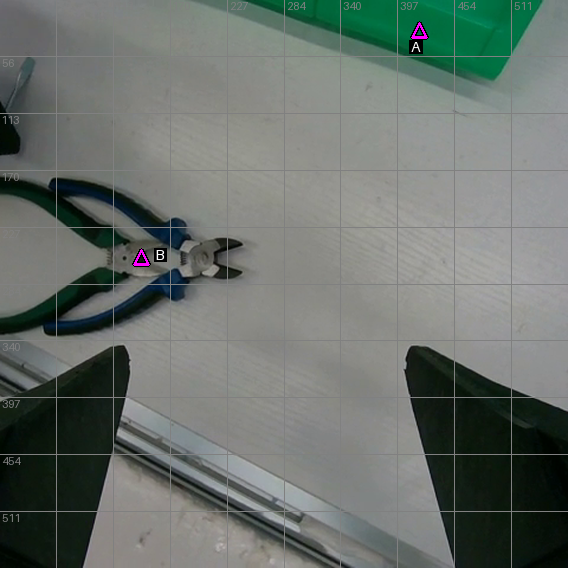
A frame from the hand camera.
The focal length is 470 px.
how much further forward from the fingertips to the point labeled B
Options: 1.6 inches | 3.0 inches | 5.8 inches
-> 5.8 inches
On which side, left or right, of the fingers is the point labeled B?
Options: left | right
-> left
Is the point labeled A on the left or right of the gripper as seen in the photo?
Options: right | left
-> right
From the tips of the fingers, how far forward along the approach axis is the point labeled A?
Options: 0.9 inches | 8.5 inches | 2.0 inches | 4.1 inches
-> 8.5 inches
